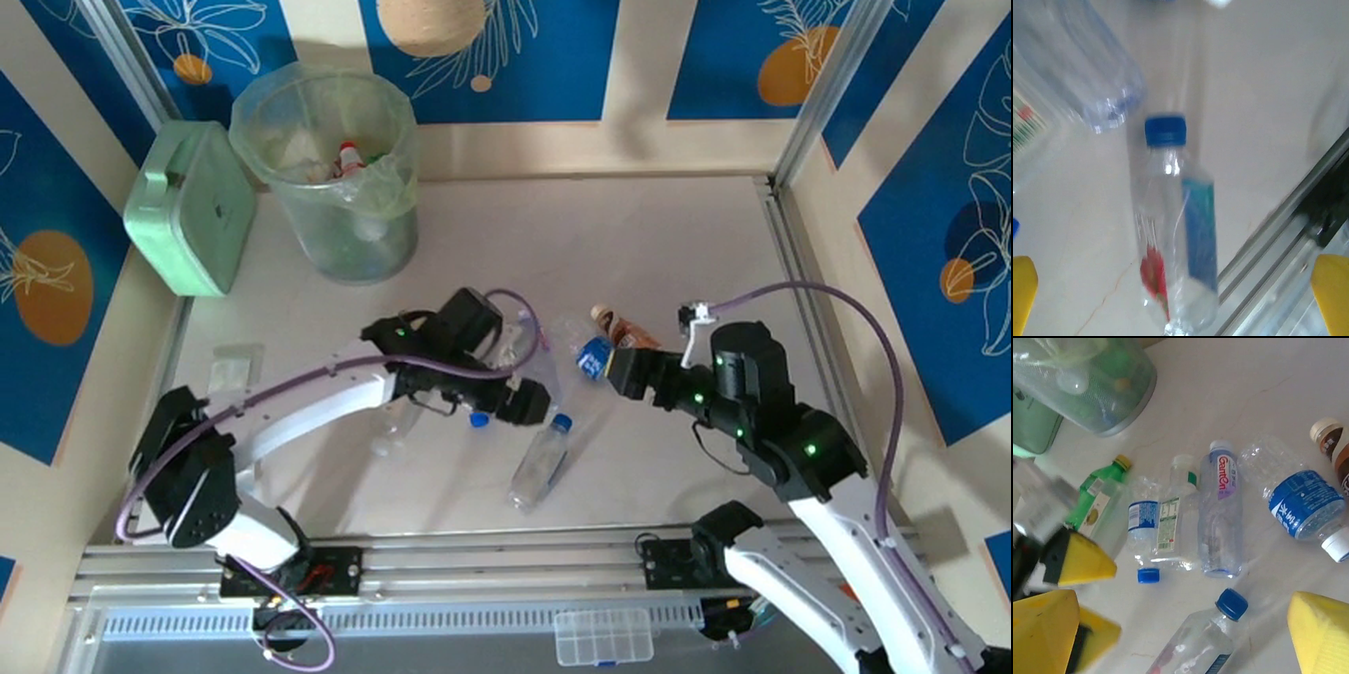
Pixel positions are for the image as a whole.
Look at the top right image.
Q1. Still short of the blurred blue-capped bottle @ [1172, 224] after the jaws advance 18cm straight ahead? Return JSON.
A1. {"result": false}

